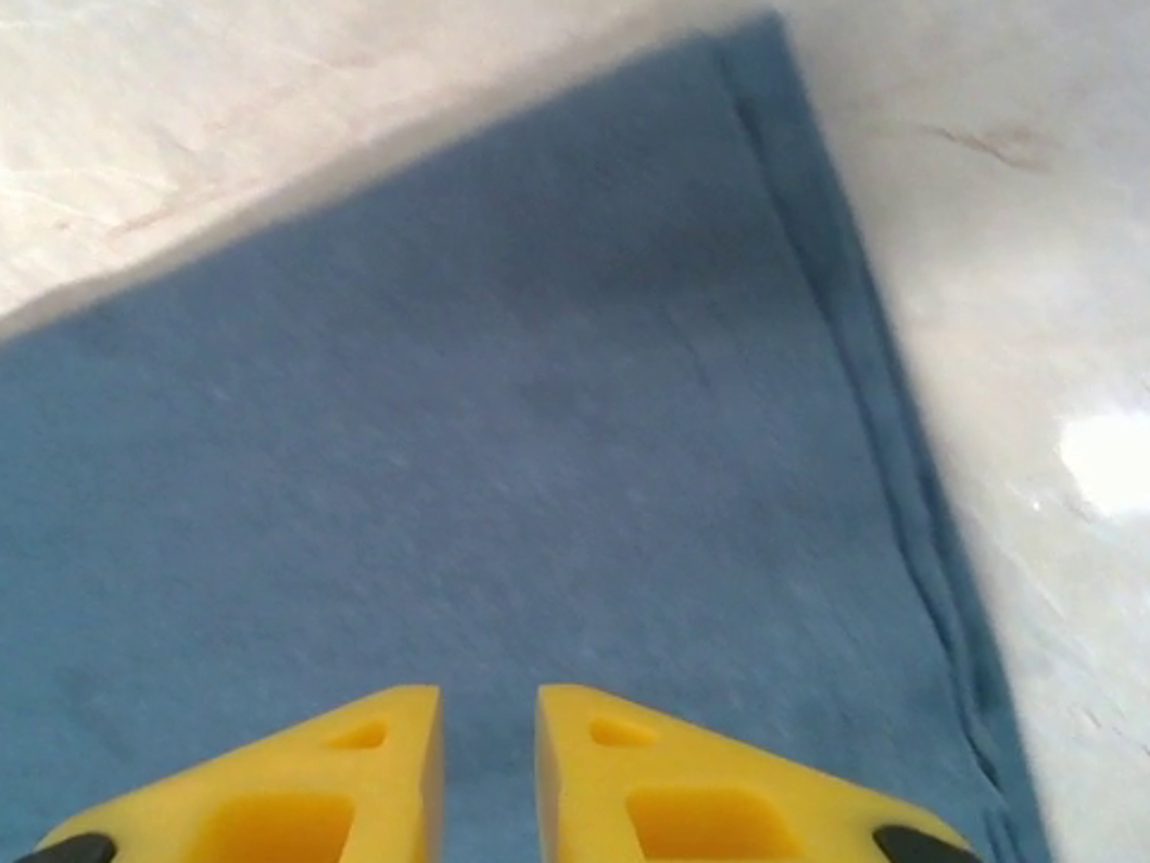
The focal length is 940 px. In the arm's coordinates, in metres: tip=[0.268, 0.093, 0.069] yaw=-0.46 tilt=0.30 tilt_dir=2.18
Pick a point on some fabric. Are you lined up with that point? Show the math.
Fabric: at (547, 412)
Going straight down, the gripper lands at: (582, 488)
Gap right in the picture ≈ -0.005 m
Gap up in the picture ≈ 0.013 m
Picture right, in the arm's axes = (cos(yaw), sin(yaw)) = (cos(-0.46), sin(-0.46)) = (0.896, -0.444)
Picture up, in the arm's axes = (-sin(yaw), cos(yaw)) = (0.444, 0.896)
Move = gap right * picture right + gap up * picture up = -0.005 * (0.896, -0.444) + 0.013 * (0.444, 0.896) = (0.001, 0.014) m
New position = tip + move = (0.268, 0.093) + (0.001, 0.014) = (0.269, 0.107) m
Distance to move = sqrt(0.001^2 + 0.014^2) = 0.014 m
Lined up (within 0.02 m)? 0.014 < 0.02, so yes
